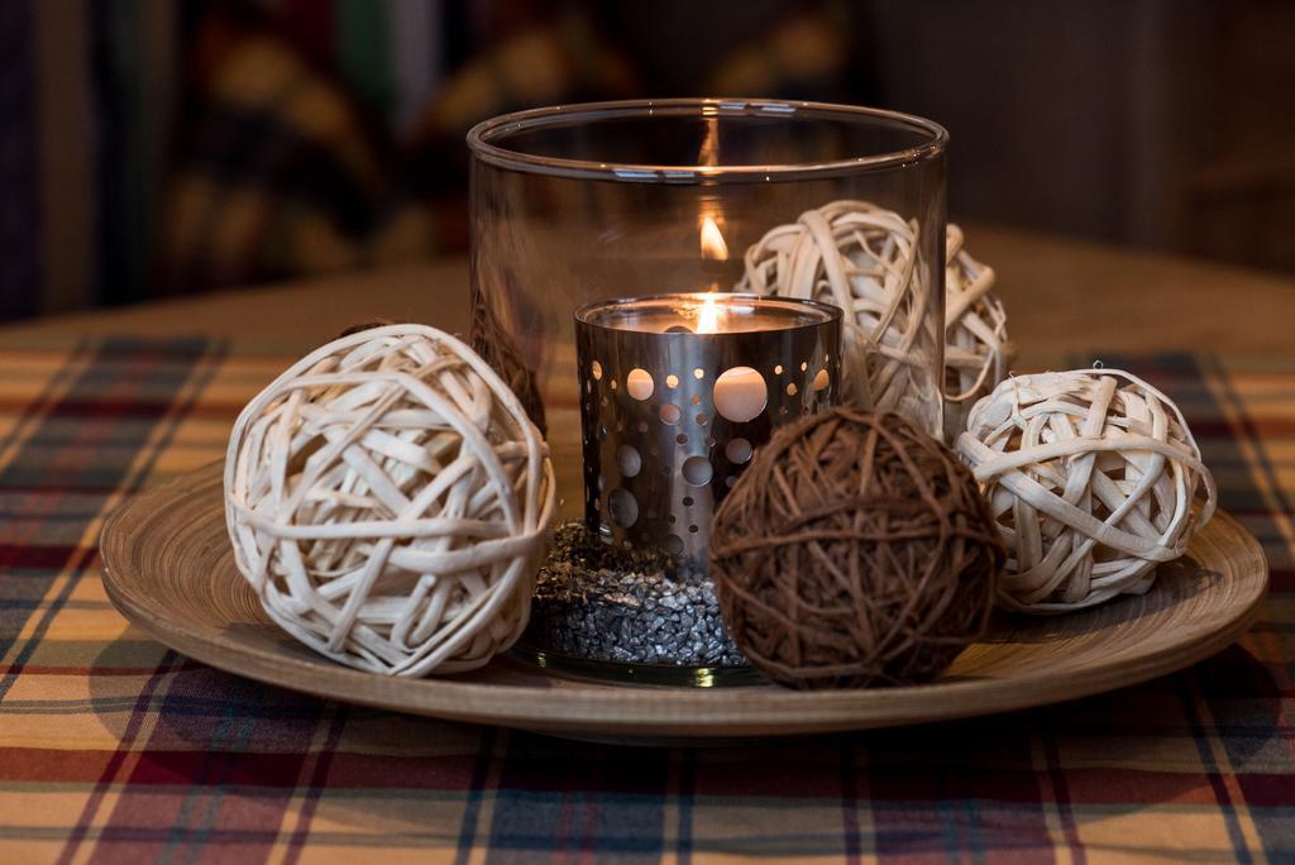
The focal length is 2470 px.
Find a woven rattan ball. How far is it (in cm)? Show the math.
Location: (390, 502)
Endpoints: (333, 342), (452, 670)
Span in pixels = √((452 − 333)² + (670 − 342)²) = 349 px
Actual span ≈ 9.6 cm
Distance from the camera = focal length × actual span ÷ span in pixels = 2470 × 9.6 ÷ 349 = 67.9 cm
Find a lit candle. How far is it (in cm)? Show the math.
Location: (689, 402)
Endpoints: (586, 515), (788, 300)
Span in pixels = √((788 − 586)² + (515 − 300)²) = 295 px
Actual span ≈ 8.9 cm
Distance from the camera = focal length × actual span ÷ span in pixels = 2470 × 8.9 ÷ 295 = 74.5 cm
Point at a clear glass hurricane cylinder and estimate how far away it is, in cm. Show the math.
Location: (708, 238)
Endpoints: (472, 247), (941, 234)
Span in pixels = √((941 − 472)² + (247 − 234)²) = 469 px
Actual span ≈ 14.9 cm
Distance from the camera = focal length × actual span ÷ span in pixels = 2470 × 14.9 ÷ 469 = 78.5 cm
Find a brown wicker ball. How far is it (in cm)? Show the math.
Location: (855, 553)
Endpoints: (710, 563), (1000, 543)
Span in pixels = √((1000 − 710)² + (563 − 543)²) = 291 px
Actual span ≈ 7.8 cm
Distance from the camera = focal length × actual span ÷ span in pixels = 2470 × 7.8 ÷ 291 = 66.2 cm
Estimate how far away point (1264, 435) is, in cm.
103.6
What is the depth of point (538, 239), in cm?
77.3
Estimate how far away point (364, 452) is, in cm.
66.8
